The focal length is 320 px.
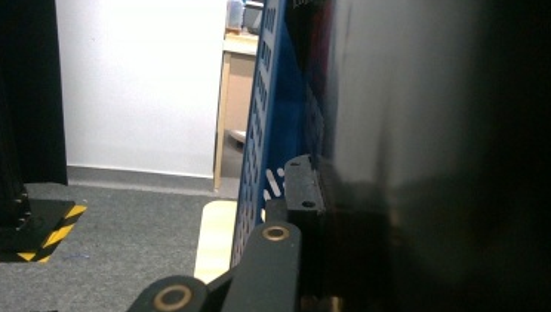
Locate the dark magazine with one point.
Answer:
(452, 172)

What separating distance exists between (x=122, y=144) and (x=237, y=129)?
51.7 centimetres

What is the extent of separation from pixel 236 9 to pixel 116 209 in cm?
97.1

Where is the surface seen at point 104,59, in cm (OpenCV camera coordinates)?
(-67.9, -38.2, 130.1)

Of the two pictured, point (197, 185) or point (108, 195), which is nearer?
point (108, 195)

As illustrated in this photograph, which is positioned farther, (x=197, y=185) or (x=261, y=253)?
(x=197, y=185)

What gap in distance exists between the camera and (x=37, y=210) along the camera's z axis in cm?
125.4

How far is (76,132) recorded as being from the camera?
1.406 m

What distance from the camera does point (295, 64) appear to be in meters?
0.150

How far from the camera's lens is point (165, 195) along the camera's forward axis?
1.507 metres

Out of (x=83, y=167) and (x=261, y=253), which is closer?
(x=261, y=253)

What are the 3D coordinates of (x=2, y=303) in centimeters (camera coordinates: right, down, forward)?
(-75.4, 41.0, 89.7)

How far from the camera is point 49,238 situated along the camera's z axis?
1.144 meters

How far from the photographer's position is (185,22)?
1281 millimetres

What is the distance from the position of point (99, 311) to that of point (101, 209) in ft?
1.735

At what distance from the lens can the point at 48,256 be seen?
1.072m

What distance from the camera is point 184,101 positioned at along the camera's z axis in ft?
4.616

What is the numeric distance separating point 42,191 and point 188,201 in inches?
23.91
